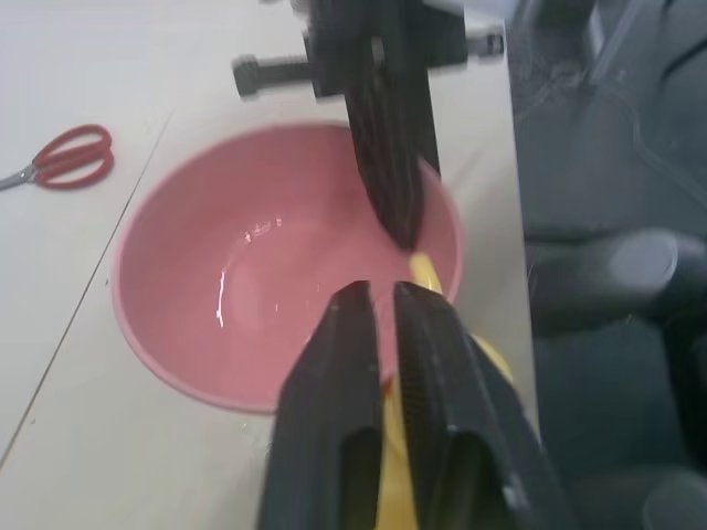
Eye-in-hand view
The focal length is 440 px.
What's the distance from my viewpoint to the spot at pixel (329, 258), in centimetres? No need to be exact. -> The depth is 19 cm.
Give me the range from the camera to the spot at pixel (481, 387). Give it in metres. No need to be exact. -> 0.06 m or so.
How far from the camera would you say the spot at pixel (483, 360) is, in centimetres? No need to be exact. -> The depth is 7 cm.
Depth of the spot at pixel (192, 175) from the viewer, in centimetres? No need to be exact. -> Somewhere near 18 cm.
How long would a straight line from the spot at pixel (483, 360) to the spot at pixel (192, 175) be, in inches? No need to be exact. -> Estimated: 6 in.
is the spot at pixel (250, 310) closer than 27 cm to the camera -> yes
